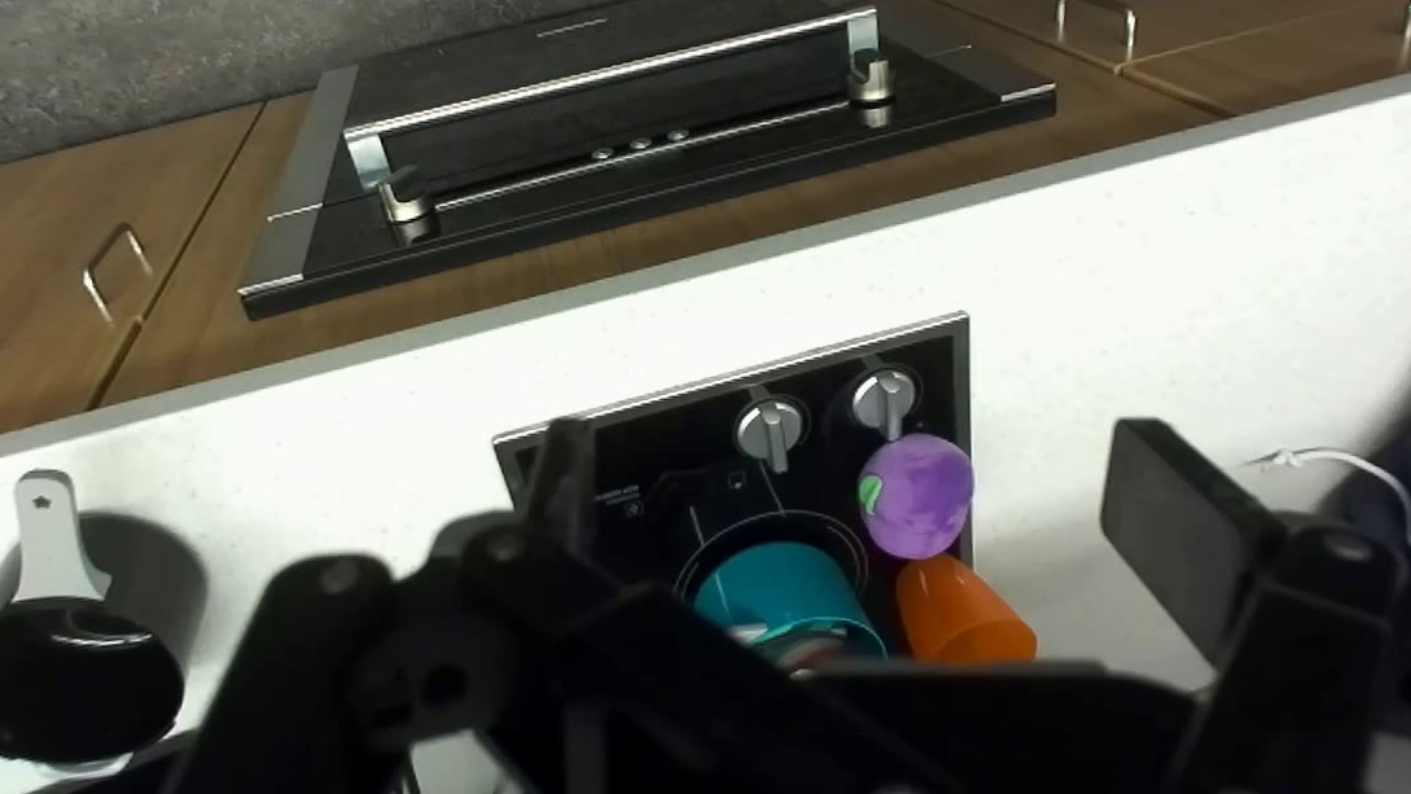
Suppose a robot drags the purple ball-like toy a little to the right. Relative to the image, is that toward the centre or away from the centre?
A) toward the centre
B) away from the centre
Answer: B)
Would cropping away the left half of this picture keep the orange cup in view?
A) no
B) yes
Answer: B)
